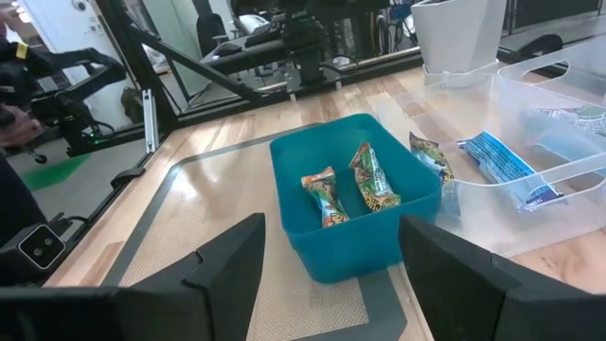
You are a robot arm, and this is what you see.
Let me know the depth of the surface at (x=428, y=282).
87 mm

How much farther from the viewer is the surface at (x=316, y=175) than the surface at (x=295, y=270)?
85 mm

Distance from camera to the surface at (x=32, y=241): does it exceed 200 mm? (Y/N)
Y

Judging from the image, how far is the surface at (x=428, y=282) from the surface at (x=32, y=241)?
461 mm

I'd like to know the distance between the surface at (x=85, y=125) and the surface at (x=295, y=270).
726 mm

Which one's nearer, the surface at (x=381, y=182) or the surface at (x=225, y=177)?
the surface at (x=381, y=182)

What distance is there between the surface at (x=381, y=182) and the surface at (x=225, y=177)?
252 mm

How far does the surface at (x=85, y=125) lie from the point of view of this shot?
741 mm

